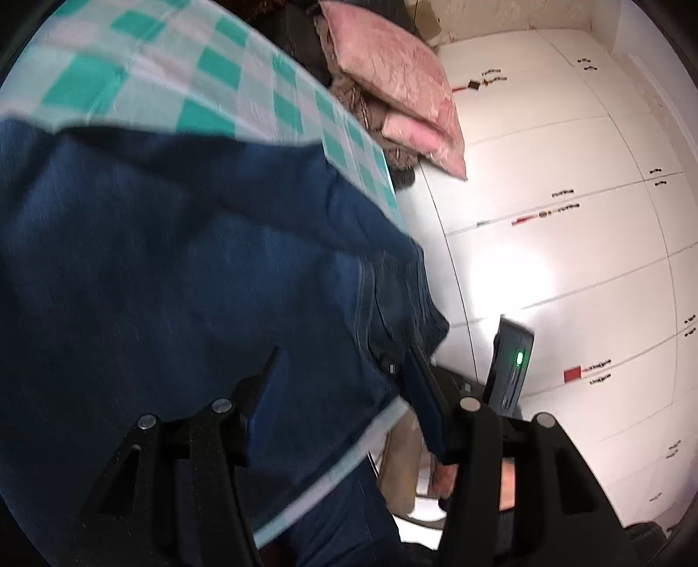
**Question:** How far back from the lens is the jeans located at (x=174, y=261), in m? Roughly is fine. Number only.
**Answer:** 0.12

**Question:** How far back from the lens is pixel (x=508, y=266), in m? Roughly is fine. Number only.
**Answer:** 1.00

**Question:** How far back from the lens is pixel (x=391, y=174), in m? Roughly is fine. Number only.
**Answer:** 1.05

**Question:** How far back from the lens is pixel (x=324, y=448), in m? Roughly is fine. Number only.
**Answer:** 0.17

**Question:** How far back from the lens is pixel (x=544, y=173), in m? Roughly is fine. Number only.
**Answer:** 0.90

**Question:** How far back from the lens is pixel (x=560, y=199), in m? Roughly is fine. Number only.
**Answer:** 0.87

